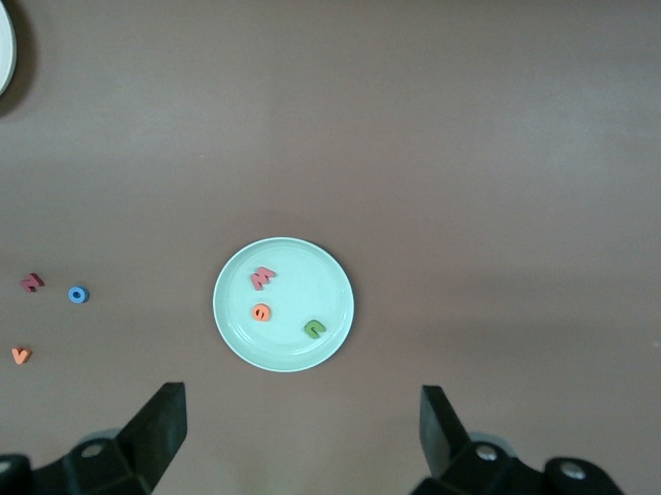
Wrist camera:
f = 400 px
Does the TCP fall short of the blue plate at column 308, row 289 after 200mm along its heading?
yes
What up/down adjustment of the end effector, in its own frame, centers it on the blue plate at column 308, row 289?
down: 46mm
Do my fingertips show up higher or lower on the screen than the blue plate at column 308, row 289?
lower
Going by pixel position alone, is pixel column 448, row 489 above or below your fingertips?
below
